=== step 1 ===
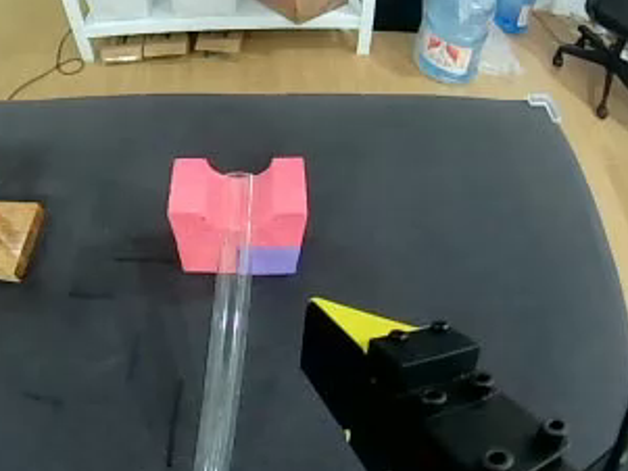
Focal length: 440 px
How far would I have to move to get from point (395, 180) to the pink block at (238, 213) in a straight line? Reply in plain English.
roughly 167 millimetres

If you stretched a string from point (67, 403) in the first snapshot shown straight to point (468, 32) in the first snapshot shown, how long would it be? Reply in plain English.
My estimate is 1573 millimetres.

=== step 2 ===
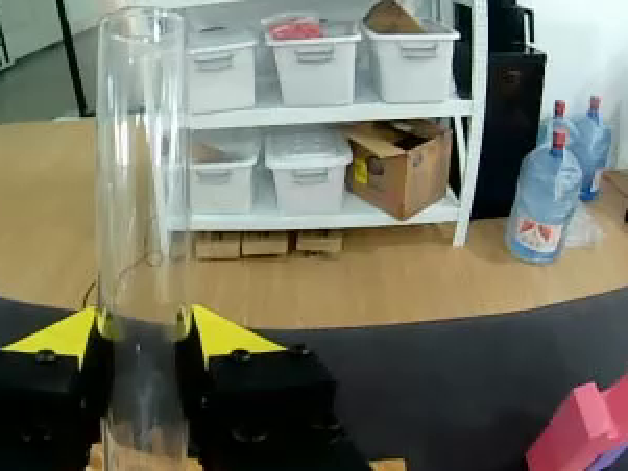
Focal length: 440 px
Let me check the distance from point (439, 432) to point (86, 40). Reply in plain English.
I'd say 3493 millimetres.

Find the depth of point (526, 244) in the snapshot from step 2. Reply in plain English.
It's about 1621 millimetres away.

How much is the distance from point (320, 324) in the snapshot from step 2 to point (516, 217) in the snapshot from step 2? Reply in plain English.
That's roughly 880 millimetres.

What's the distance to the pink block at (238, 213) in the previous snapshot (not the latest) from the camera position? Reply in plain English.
Its depth is about 253 millimetres.

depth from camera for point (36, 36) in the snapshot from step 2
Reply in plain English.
Its depth is about 2719 millimetres.

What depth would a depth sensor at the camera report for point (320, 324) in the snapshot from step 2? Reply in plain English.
I'd say 1439 millimetres.

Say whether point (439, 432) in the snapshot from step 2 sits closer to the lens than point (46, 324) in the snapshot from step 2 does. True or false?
True

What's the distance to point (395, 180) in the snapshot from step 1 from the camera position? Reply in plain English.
About 372 millimetres from the camera.

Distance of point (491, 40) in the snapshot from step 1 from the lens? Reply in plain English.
Looks like 1751 millimetres.

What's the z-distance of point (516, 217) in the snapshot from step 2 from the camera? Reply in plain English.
It's roughly 1645 millimetres from the lens.

